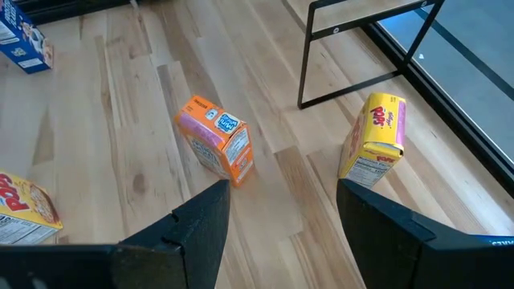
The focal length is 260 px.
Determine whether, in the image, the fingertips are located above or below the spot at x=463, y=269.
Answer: Above
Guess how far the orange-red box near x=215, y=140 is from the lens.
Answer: About 26.7 cm
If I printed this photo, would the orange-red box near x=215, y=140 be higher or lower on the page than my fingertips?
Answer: Higher
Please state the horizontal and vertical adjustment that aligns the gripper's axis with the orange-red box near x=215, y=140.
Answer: 5.8 cm to the left, 3.4 cm down
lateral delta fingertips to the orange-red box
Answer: 5.8 cm to the left
